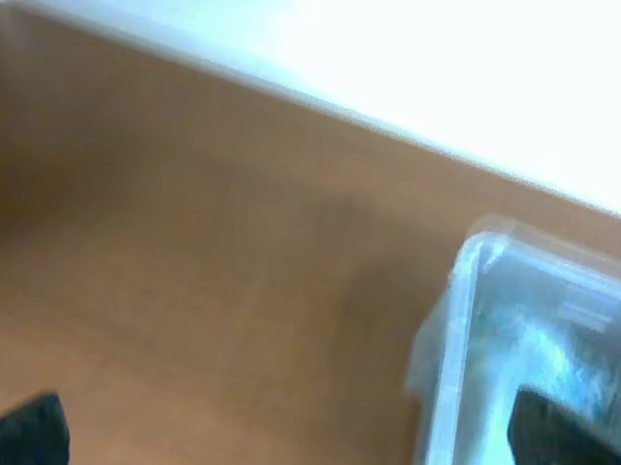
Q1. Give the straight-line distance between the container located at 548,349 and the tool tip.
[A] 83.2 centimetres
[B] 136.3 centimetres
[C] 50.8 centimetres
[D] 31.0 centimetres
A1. [D] 31.0 centimetres

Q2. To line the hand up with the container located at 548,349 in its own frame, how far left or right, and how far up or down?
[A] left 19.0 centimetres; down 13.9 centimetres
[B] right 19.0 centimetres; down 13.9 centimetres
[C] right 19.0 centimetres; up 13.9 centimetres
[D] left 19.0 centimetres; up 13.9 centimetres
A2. [B] right 19.0 centimetres; down 13.9 centimetres

